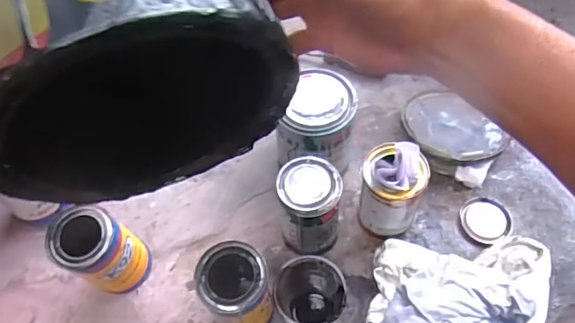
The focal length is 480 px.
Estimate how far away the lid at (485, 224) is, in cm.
63.9
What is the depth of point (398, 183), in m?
0.553
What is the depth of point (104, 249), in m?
0.540
